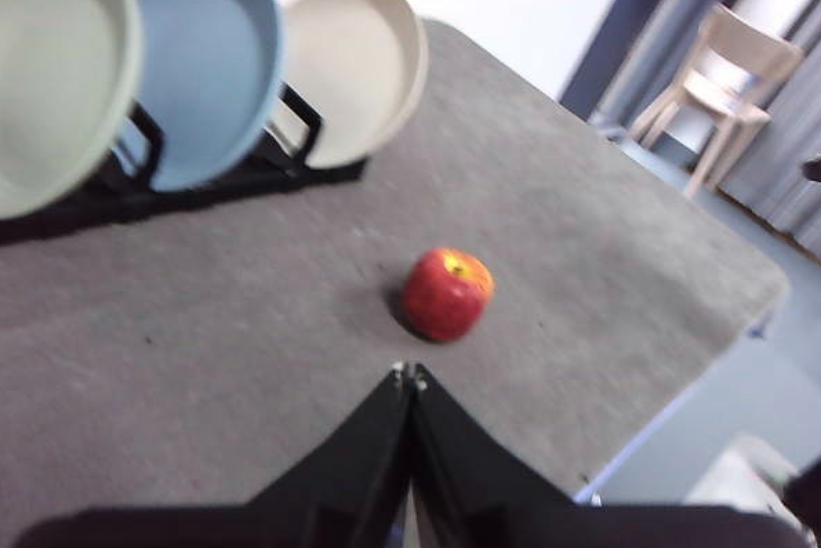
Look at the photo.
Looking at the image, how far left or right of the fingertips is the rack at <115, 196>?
22.6 centimeters left
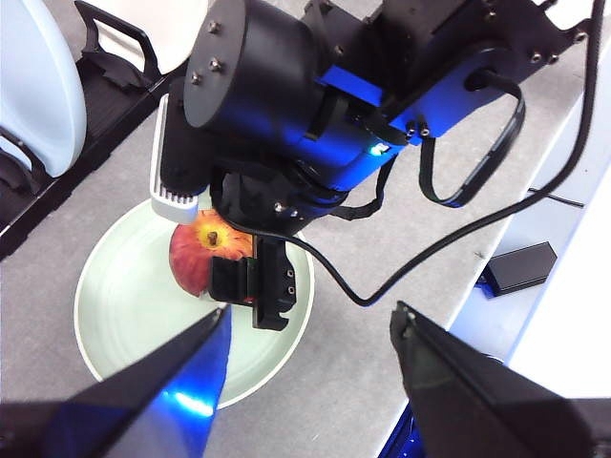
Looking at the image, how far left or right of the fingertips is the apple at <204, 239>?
8.0 centimeters left
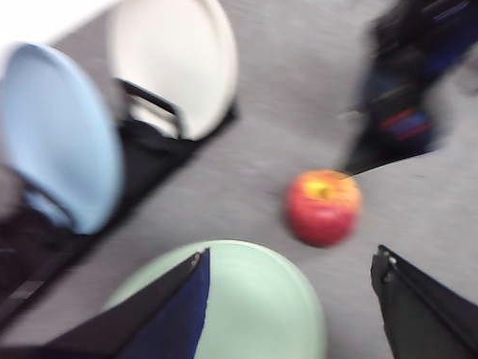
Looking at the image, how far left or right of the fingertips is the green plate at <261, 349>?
2.8 centimeters left
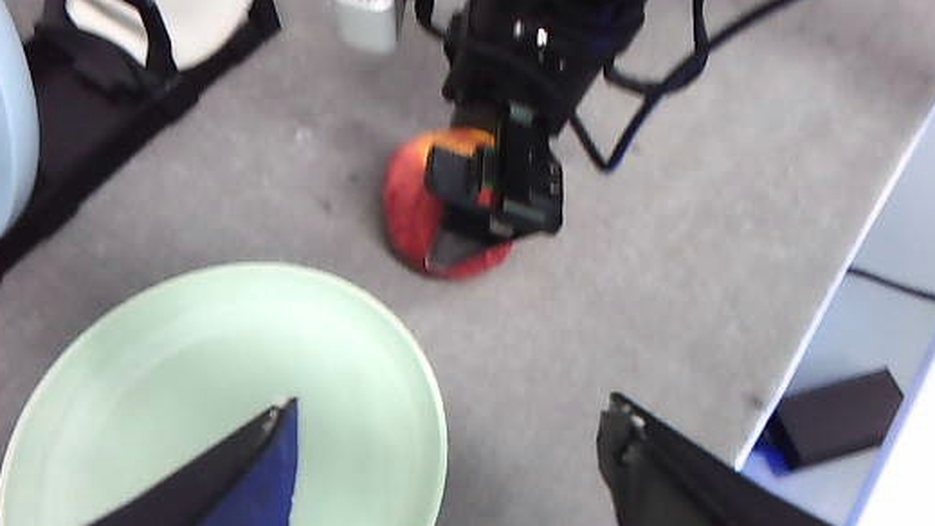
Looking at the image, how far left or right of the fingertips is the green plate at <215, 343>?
12.1 centimeters left
